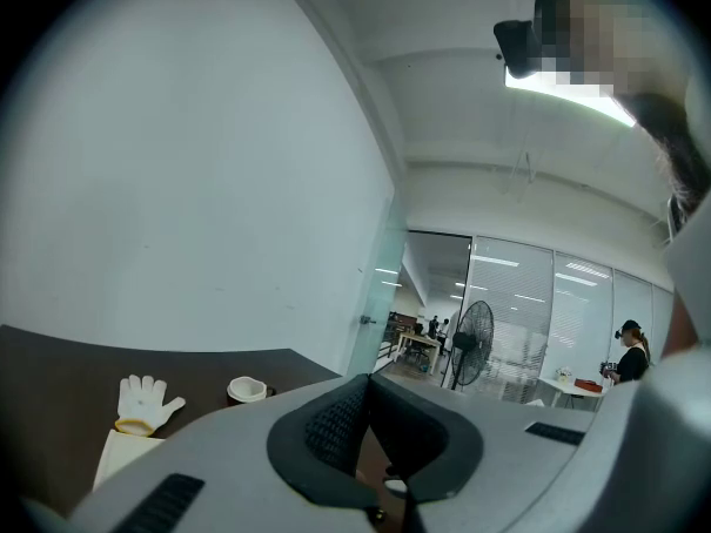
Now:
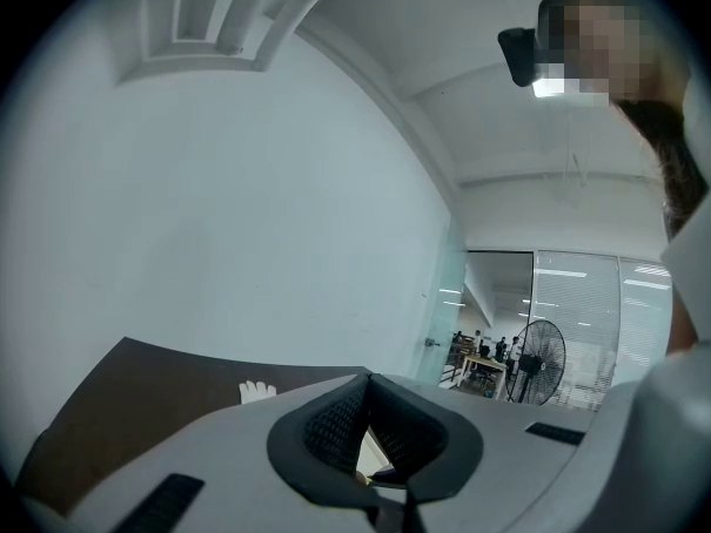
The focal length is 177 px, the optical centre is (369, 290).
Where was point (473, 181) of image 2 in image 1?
[422, 162]
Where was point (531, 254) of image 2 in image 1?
[470, 239]
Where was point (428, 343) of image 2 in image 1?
[363, 320]
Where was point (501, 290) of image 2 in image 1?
[435, 273]
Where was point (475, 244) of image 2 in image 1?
[416, 225]
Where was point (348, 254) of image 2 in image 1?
[268, 212]
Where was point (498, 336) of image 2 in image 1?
[431, 315]
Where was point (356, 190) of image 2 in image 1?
[288, 138]
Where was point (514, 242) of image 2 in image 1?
[456, 226]
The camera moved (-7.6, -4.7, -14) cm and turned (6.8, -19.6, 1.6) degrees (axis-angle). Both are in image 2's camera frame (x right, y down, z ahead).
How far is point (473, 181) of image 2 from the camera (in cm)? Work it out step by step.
In image 1: (422, 162)
Lens distortion: too large to triangulate
Estimated depth ≈ 257.1 cm
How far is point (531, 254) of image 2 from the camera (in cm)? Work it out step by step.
In image 1: (470, 239)
Lens distortion: too large to triangulate
Estimated depth ≈ 200.1 cm
